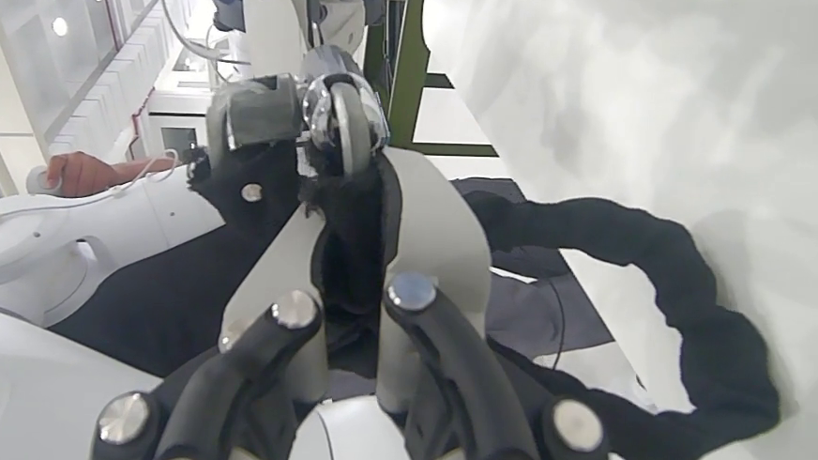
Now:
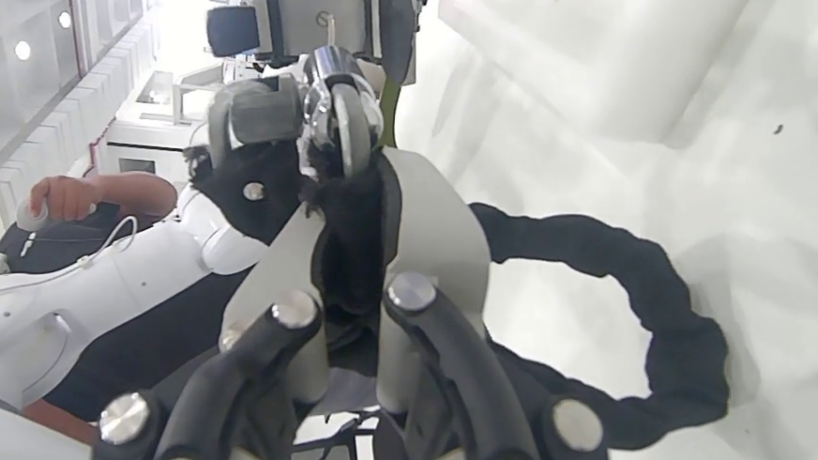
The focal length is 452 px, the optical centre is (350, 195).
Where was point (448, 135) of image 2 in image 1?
[485, 3]
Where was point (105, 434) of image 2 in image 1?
on the gripper
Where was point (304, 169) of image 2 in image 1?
moved
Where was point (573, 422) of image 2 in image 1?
on the gripper
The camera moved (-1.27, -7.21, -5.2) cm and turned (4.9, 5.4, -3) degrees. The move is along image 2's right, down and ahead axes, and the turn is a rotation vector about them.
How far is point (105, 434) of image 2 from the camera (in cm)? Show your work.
Same point in image 1: it moves with the camera, so can't triangulate
Estimated depth: about 6.9 cm
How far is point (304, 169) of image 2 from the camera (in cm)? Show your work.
Same point in image 1: it moved, so can't triangulate
Estimated depth: about 11.7 cm
